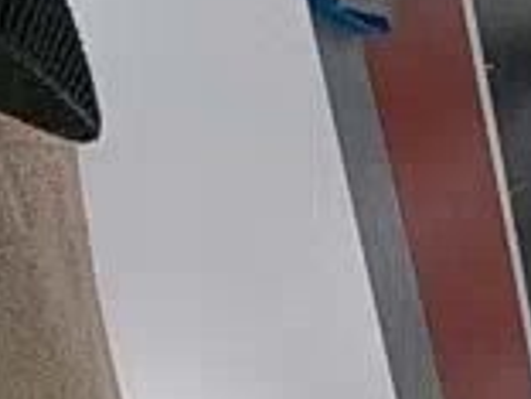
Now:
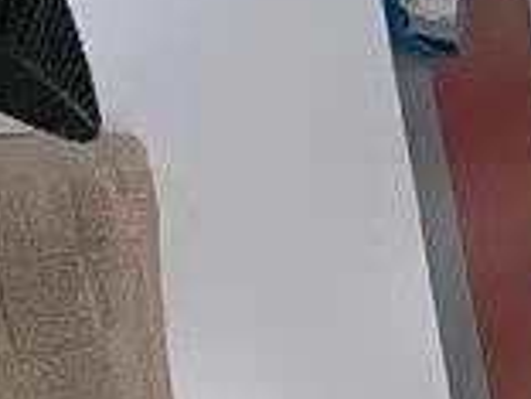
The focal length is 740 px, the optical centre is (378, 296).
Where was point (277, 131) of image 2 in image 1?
[186, 64]
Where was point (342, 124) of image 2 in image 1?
[252, 61]
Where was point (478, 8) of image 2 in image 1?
out of view
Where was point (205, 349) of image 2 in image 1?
[122, 274]
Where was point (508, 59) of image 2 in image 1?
[439, 34]
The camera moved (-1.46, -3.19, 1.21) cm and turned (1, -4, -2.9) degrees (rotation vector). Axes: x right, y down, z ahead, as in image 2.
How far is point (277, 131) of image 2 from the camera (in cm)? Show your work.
Match in image 1: (186, 64)
Lens distortion: small
With the camera's turn undone = (186, 64) rotated by (-1, 4, 2.9) degrees = (252, 74)
Disparity in y = 74 - 131 = -57 px
Pixels from centre = 74 - 296 = -222 px
Depth = (focal length * move down - pixels from centre * move ahead) / disparity = (740 * (-3.19) - (-222) * 1.21) / (-57) = (-2360.6 - (-268.62)) / (-57) = -2091.98 / (-57) = 36.7 cm
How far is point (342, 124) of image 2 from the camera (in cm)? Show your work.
Match in image 1: (252, 61)
Lens distortion: small
With the camera's turn undone = (252, 61) rotated by (-1, 4, 2.9) degrees = (317, 72)
Disparity in y = 72 - 124 = -52 px
Pixels from centre = 72 - 296 = -224 px
Depth = (focal length * move down - pixels from centre * move ahead) / disparity = (740 * (-3.19) - (-224) * 1.21) / (-52) = (-2360.6 - (-271.04)) / (-52) = -2089.56 / (-52) = 40.2 cm
